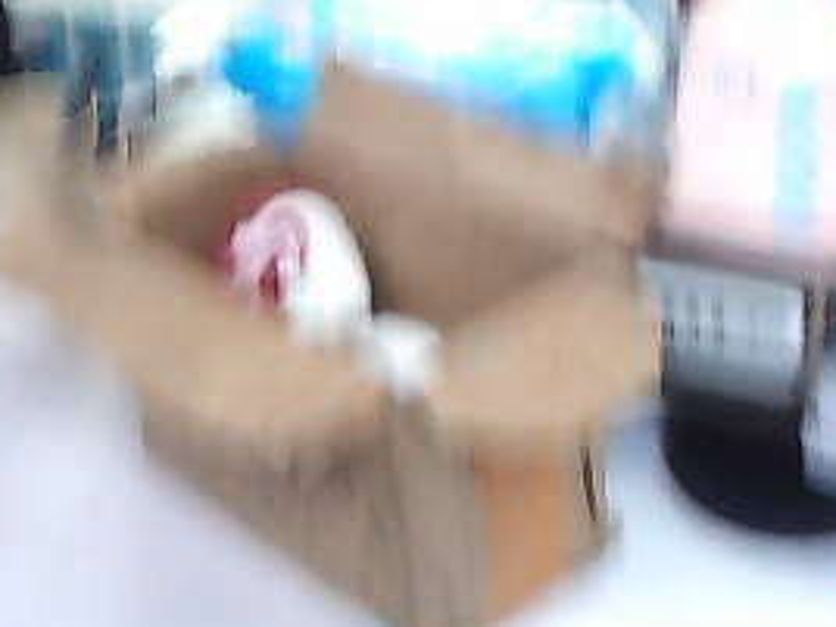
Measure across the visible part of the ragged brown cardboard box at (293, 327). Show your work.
Physical span ≈ 20.4 cm
Edge pixels: (225, 507), (386, 84)
Span in pixels = √((386 - 225)² + (507 - 84)²) = 453 px
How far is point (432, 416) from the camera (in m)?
0.476
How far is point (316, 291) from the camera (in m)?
0.600
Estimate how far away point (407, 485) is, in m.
0.509
